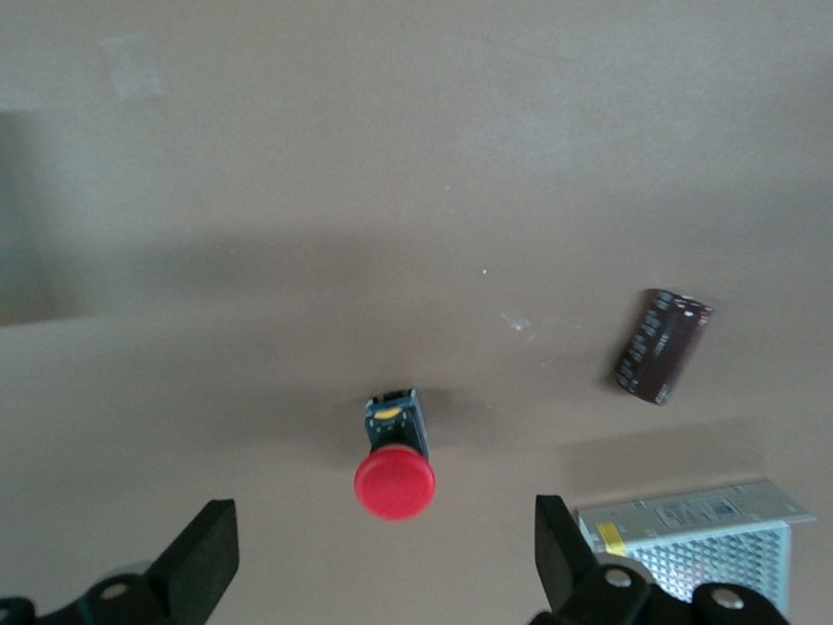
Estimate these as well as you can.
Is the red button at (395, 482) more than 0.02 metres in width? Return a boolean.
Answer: True
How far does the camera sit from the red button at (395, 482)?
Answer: Approximately 0.238 metres.
